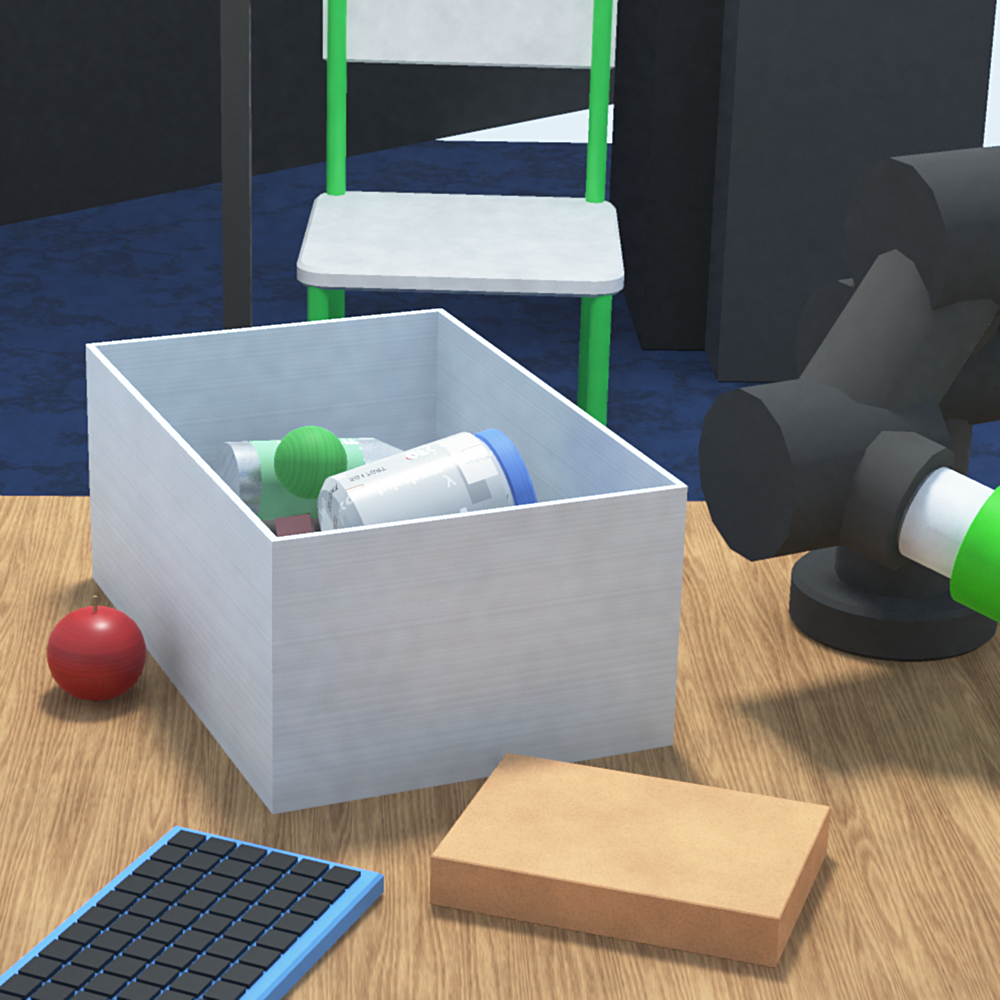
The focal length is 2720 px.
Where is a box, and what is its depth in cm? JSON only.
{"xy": [633, 858], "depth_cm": 147.4}
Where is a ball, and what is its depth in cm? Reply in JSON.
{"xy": [308, 460], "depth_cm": 169.2}
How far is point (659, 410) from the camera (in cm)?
453.7
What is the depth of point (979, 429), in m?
4.49
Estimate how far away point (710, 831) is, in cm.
150.6
